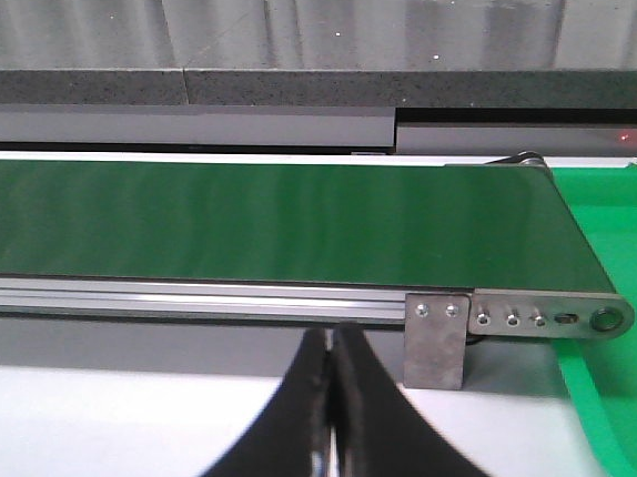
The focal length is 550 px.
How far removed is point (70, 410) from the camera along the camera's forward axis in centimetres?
31.9

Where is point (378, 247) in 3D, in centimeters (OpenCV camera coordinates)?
(3.6, 0.6, 32.4)

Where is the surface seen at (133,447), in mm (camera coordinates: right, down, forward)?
(-98, 110, 297)

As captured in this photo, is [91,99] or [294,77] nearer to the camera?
[294,77]

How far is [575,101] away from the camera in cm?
53.7

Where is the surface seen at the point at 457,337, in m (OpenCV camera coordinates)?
(0.076, 0.054, 0.300)

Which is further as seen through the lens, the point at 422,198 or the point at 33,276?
the point at 422,198

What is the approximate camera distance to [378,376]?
9.1cm

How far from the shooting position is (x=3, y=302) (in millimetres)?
321

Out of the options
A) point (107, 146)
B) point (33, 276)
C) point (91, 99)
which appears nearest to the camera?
point (33, 276)

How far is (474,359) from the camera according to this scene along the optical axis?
34.2 centimetres

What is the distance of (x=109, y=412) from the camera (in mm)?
317

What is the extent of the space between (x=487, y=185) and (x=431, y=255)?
100mm

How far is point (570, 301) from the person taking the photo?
0.279 m

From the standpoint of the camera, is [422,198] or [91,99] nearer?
[422,198]

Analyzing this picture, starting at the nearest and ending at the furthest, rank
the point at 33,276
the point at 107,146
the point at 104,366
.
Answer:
the point at 33,276
the point at 104,366
the point at 107,146

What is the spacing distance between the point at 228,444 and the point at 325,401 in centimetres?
23.4

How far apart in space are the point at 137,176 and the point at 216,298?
0.154 meters

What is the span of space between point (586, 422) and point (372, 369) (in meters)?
0.218

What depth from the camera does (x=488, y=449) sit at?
28.9cm

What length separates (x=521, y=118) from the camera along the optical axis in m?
0.579

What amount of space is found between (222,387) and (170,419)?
0.034 metres

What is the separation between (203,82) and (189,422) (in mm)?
369
